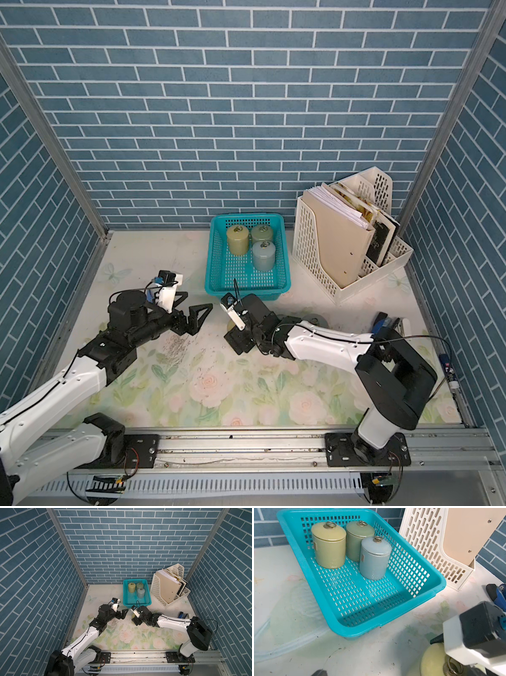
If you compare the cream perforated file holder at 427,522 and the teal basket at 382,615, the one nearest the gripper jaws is the teal basket.
